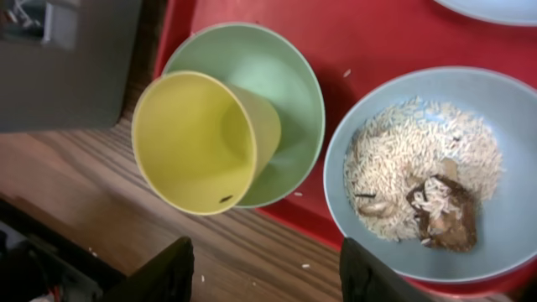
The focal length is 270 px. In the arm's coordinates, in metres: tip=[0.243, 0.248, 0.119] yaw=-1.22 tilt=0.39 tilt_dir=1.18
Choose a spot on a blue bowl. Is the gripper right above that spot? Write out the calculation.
Blue bowl: pixel (503, 243)
Going straight down, the gripper lands at: (303, 185)
Error right in the image ≈ 0.113 m
Error up in the image ≈ -0.026 m
Image right, in the arm's axes = (cos(yaw), sin(yaw)) = (cos(-1.22), sin(-1.22)) = (0.344, -0.939)
Image up, in the arm's axes = (-sin(yaw), cos(yaw)) = (0.939, 0.344)
Move = error right × image right + error up × image up = 0.113 × (0.344, -0.939) + (-0.026) × (0.939, 0.344) = (0.014, -0.115) m
Target = tip + move = (0.243, 0.248) + (0.014, -0.115) = (0.257, 0.133) m
Length of the move = √(0.014² + (-0.115)²) = 0.116 m
Lined up (within 0.02 m)? 0.116 ≥ 0.02, so no
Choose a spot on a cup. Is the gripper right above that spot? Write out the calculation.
Cup: pixel (189, 137)
Going straight down, the gripper lands at: (303, 185)
Error right in the image ≈ -0.075 m
Error up in the image ≈ 0.027 m
Image right, in the arm's axes = (cos(yaw), sin(yaw)) = (cos(-1.22), sin(-1.22)) = (0.344, -0.939)
Image up, in the arm's axes = (-sin(yaw), cos(yaw)) = (0.939, 0.344)
Move = error right × image right + error up × image up = -0.075 × (0.344, -0.939) + 0.027 × (0.939, 0.344) = (0.000, 0.080) m
Target = tip + move = (0.243, 0.248) + (0.000, 0.080) = (0.243, 0.328) m
Length of the move = √(0.000² + 0.080²) = 0.080 m
Lined up (within 0.02 m)? 0.080 ≥ 0.02, so no
